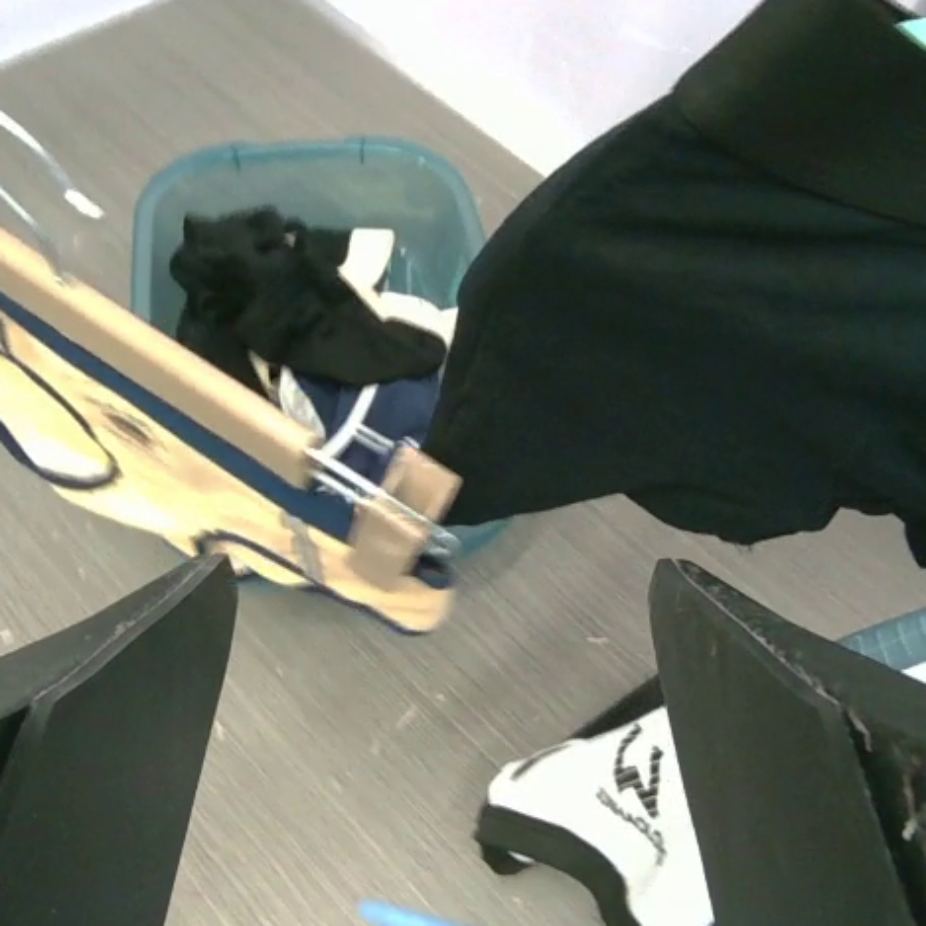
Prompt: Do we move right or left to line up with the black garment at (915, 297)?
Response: Right

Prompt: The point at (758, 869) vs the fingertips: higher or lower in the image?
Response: Lower

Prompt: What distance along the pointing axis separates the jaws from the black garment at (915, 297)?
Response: 4.0 in

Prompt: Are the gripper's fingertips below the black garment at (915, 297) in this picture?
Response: Yes

